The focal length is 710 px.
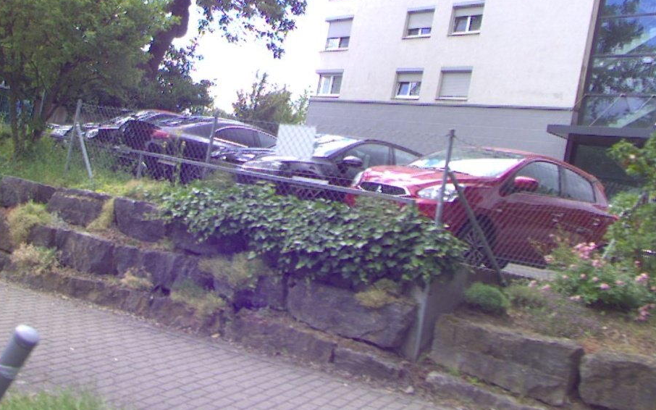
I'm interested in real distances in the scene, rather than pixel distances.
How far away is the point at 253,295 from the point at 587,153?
1003 inches

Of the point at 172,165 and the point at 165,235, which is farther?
the point at 172,165

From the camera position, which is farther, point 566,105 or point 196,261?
point 566,105

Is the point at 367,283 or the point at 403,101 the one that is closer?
the point at 367,283

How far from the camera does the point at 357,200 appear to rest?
7.78m

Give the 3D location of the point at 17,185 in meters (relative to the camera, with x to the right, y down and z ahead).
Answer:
(-3.73, -0.21, 8.18)

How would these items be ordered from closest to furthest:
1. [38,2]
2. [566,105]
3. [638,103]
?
[38,2] → [566,105] → [638,103]

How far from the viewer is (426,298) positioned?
19.8 ft

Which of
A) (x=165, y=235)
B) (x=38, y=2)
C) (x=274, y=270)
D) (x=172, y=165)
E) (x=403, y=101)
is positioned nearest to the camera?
(x=274, y=270)

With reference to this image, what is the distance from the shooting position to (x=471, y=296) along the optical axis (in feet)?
20.2

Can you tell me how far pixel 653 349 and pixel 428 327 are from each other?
166cm

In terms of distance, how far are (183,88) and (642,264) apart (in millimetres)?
19243

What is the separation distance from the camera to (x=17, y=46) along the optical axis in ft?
32.5

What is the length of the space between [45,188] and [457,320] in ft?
16.4

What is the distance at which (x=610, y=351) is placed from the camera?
562cm

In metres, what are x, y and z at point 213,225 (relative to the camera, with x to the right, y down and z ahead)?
(-1.09, 0.19, 6.74)

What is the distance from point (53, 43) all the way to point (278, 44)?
1532 cm

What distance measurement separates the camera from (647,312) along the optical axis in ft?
21.3

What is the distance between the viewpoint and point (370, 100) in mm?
34716

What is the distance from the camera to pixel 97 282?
7.08 meters

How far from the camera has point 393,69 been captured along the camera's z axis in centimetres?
3391

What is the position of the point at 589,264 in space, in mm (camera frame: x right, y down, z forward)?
(2297, 505, 6828)

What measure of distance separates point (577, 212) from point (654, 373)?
148 inches
